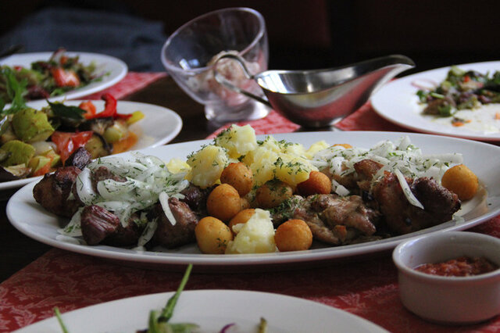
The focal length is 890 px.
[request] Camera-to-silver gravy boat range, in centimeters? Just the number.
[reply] 85
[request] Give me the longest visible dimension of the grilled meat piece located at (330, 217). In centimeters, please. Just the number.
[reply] 7
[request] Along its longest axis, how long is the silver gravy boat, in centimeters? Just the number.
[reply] 18
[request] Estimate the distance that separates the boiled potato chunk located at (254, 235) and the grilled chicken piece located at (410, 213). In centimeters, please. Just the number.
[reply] 11
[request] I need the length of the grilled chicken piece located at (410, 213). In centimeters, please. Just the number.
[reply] 6
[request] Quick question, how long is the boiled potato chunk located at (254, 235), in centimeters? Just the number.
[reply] 4
